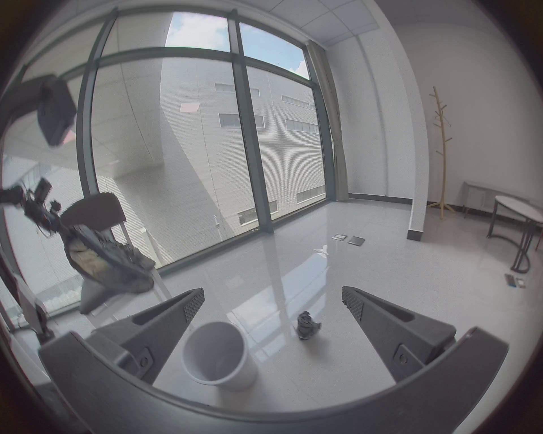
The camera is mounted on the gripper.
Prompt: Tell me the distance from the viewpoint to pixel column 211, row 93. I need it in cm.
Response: 114

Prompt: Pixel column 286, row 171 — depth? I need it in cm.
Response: 185

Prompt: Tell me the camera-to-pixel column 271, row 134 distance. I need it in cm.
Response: 162

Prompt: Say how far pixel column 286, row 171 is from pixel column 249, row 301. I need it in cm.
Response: 156

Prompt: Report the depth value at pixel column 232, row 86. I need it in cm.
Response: 125

